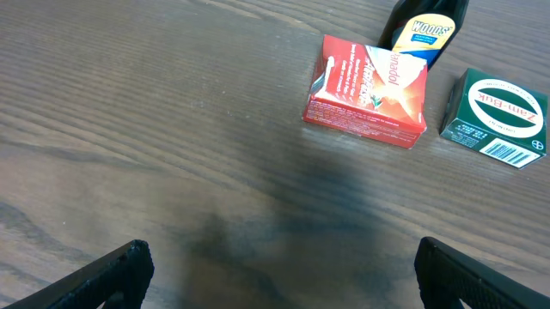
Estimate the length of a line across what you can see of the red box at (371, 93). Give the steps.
Real size ≈ 7.1 cm
Opposite edges: (361, 135), (382, 49)
Apparent size = √((382 − 361)² + (135 − 49)²) = 89 px
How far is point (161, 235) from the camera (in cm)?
17.6
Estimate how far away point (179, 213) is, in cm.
18.3
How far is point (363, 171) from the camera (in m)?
0.21
